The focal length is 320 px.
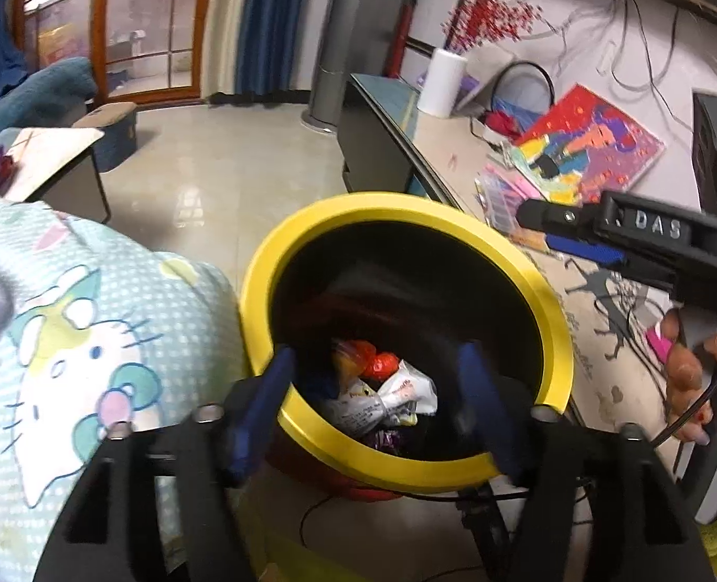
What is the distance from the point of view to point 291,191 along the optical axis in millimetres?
1161

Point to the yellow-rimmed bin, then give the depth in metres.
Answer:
(557, 317), 0.251 metres

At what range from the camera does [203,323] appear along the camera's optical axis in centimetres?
14.5

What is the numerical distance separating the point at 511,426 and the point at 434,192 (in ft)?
1.80

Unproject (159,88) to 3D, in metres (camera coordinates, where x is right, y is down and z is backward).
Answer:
(-1.357, -1.317, -1.538)

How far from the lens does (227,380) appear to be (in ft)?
0.49

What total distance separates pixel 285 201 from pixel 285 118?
2.690 feet

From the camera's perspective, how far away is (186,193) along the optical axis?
1048 millimetres

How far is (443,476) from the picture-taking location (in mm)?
155

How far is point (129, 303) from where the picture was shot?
5.05 inches

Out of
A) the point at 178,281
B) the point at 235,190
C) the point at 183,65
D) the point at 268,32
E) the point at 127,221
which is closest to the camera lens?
the point at 178,281

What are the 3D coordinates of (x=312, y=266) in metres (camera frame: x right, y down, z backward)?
(-0.043, -0.022, -0.297)

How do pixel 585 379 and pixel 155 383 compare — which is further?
pixel 585 379

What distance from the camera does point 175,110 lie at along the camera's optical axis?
1.52 m

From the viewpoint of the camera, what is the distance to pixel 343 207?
29.4cm

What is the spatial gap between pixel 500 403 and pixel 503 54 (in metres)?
1.08

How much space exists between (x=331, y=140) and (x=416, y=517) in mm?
1568

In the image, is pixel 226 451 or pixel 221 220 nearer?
pixel 226 451
